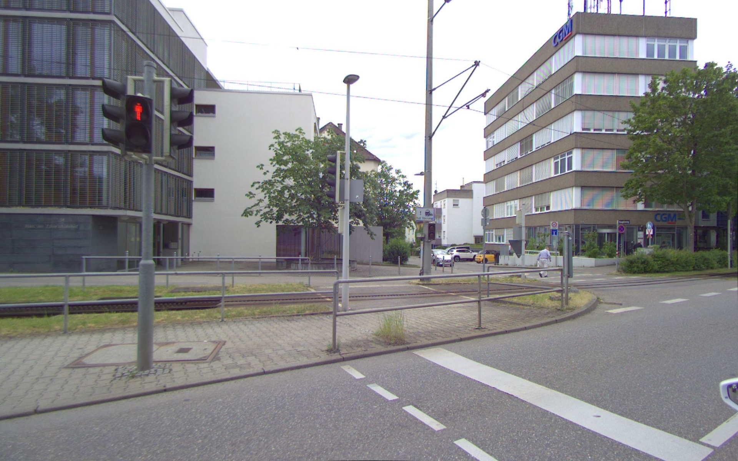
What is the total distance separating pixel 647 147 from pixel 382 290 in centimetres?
2066

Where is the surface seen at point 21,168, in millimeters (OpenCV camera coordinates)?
(-14788, -2632, 15984)

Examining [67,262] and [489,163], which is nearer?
[67,262]

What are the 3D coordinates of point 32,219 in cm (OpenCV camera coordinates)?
(-1320, -52, 1473)

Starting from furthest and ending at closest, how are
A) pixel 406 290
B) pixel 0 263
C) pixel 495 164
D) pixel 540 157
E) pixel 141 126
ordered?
1. pixel 495 164
2. pixel 540 157
3. pixel 0 263
4. pixel 406 290
5. pixel 141 126

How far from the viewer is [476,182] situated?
6870 cm

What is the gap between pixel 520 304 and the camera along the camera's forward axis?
8842mm

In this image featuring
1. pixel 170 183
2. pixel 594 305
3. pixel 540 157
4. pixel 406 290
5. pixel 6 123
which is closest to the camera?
pixel 594 305

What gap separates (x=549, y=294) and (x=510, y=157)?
43599 mm

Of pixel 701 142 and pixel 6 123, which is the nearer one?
pixel 6 123

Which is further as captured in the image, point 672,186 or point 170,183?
point 672,186

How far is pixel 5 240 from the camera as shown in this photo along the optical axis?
14.6m

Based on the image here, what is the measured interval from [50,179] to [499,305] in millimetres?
18499

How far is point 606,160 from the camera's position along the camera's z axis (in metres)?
34.4

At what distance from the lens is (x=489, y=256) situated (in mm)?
43007

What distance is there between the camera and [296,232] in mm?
26057

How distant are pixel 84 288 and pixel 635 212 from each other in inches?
1570

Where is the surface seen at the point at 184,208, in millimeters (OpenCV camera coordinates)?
(-11934, -1543, 24116)

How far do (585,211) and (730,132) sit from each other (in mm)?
10825

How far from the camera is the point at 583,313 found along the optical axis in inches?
305

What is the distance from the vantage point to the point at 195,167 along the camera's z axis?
25076mm

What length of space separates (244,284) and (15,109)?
529 inches

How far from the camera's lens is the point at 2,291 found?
9758 millimetres
